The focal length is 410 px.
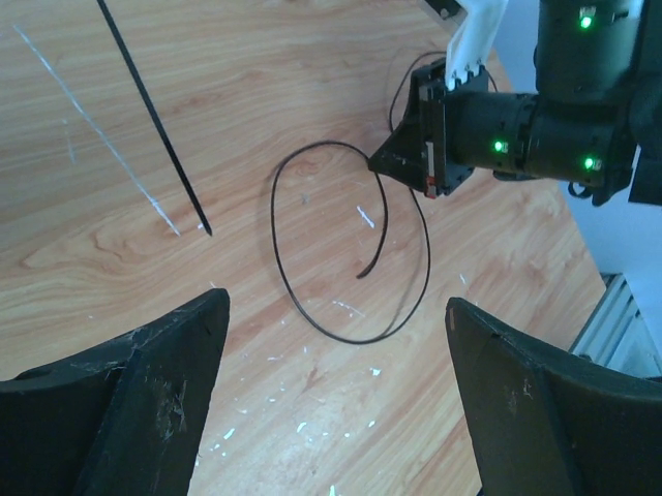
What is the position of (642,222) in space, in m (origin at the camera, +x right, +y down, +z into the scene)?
(0.478, -0.045, 0.624)

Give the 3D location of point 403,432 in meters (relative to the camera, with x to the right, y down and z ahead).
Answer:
(0.060, 0.164, 0.365)

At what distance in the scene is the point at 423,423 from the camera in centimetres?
38.1

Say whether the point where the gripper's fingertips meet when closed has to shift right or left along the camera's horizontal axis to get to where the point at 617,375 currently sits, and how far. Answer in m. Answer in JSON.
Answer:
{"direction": "right", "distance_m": 0.056}

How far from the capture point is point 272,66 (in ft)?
1.205

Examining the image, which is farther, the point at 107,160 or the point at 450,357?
the point at 450,357

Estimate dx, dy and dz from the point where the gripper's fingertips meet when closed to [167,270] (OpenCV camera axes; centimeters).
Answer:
(-11.9, -0.5, 13.3)

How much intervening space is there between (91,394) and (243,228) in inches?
10.17

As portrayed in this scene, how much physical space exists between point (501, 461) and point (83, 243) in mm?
265

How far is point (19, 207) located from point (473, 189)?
444 millimetres

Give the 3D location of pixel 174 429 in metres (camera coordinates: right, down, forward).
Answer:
(-0.041, 0.045, 0.102)

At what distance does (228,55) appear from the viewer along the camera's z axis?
344 mm

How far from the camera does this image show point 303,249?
1.138ft

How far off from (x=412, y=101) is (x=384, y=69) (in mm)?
163

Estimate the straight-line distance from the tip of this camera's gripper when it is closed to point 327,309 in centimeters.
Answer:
20.1

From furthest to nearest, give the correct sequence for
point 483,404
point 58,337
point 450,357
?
point 450,357 > point 58,337 > point 483,404

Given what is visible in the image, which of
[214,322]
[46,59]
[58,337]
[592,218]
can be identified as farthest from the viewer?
[592,218]

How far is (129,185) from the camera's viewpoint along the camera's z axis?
0.919ft

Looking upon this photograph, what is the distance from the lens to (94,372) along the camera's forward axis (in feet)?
0.242

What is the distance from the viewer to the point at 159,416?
9.4 centimetres

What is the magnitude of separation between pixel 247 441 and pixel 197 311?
0.685 feet

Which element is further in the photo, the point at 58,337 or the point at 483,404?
the point at 58,337

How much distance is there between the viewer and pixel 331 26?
0.420 meters

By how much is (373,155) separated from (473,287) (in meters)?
0.193

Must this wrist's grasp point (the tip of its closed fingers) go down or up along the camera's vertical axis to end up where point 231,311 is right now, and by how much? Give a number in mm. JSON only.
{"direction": "down", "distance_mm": 26}

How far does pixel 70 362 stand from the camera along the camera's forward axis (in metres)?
0.082

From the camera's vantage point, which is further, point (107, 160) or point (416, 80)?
point (416, 80)
